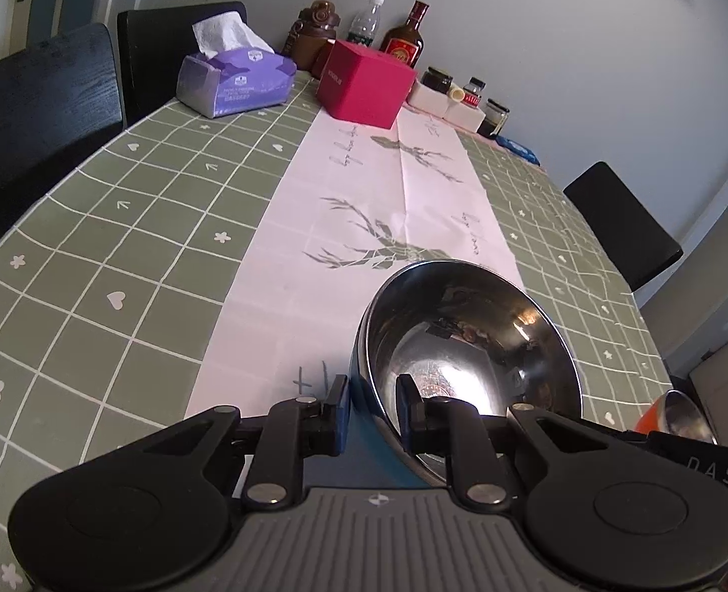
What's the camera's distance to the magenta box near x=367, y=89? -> Approx. 54.0 centimeters.
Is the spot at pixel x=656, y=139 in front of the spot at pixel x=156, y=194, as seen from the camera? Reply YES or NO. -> NO.
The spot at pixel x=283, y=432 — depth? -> Approx. 8.4 centimeters.
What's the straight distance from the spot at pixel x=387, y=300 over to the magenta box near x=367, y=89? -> Approx. 49.2 centimeters.
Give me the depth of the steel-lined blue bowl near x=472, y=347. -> Approx. 21.4 centimeters.
